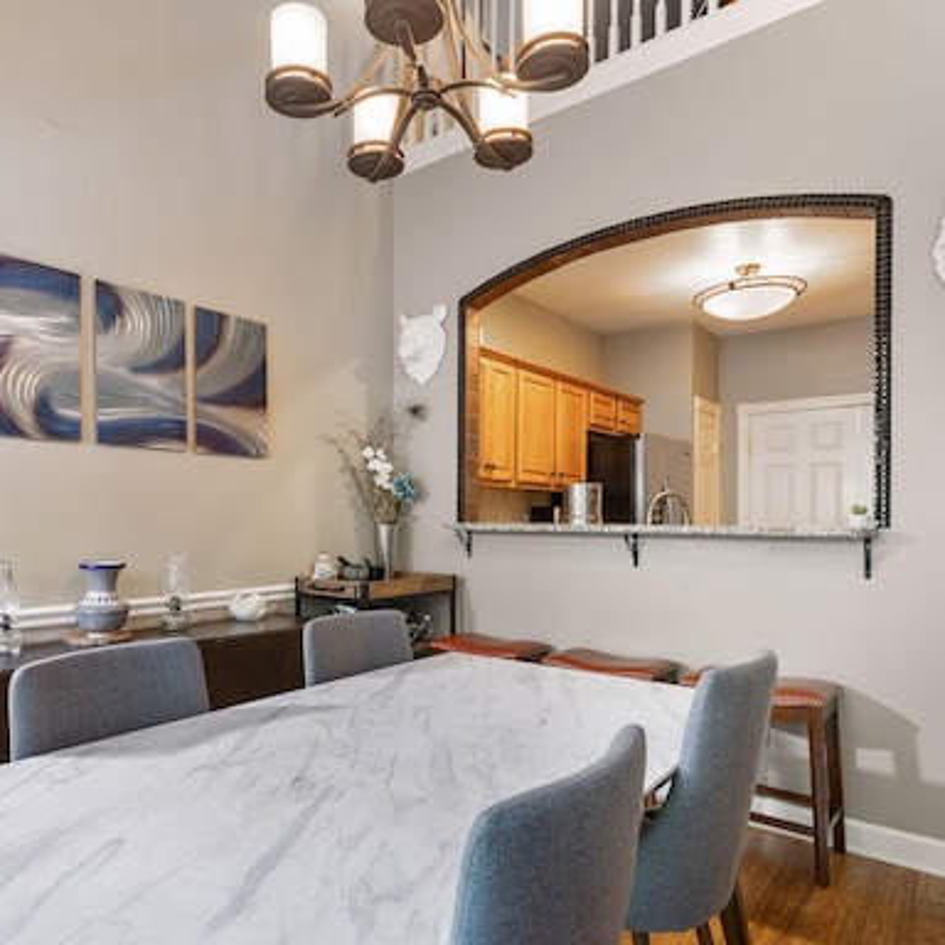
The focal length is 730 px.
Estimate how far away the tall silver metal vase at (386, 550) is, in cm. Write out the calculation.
Opposite edges: (387, 522), (387, 579)
Actual size ≈ 28.8 cm
Size in the image = 579 − 522 = 57 px
Distance = focal length × actual size / size in the image = 730 × 28.8 / 57 = 368.8 cm
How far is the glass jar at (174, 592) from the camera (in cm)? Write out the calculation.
Opposite edges: (176, 554), (175, 631)
Actual size ≈ 30.2 cm
Size in the image = √((176 − 175)² + (631 − 554)²) = 77 px
Distance = focal length × actual size / size in the image = 730 × 30.2 / 77 = 286.3 cm
